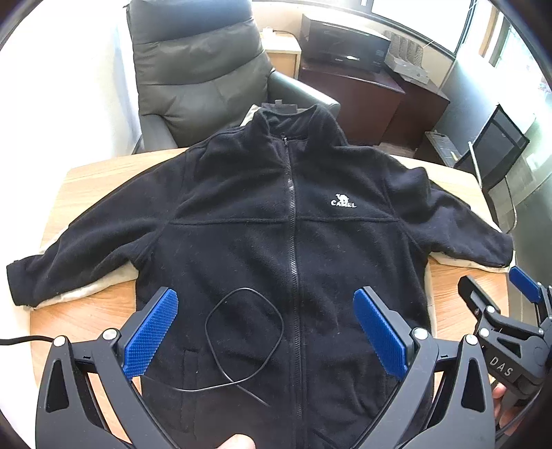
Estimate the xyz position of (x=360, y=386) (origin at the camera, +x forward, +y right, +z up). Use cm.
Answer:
(25.7, 15.0, -25.6)

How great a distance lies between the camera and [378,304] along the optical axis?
3.56 inches

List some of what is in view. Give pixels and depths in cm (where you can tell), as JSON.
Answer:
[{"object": "black jacket", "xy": [290, 242], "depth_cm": 33.8}, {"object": "counter", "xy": [83, 183]}]

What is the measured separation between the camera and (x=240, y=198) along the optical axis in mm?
372

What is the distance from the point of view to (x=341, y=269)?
0.326 metres

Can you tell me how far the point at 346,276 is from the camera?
0.323 metres

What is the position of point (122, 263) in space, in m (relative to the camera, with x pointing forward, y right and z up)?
(0.306, -0.259, -0.057)

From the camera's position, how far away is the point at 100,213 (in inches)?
13.62

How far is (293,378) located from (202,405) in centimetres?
15.2

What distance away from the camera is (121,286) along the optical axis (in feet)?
1.023

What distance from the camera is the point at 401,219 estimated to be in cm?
35.9

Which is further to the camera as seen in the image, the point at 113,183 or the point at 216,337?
the point at 113,183

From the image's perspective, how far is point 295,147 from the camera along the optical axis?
401 millimetres

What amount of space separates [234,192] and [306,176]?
140 millimetres

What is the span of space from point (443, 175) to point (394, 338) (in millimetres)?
634

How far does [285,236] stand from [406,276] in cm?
23.3
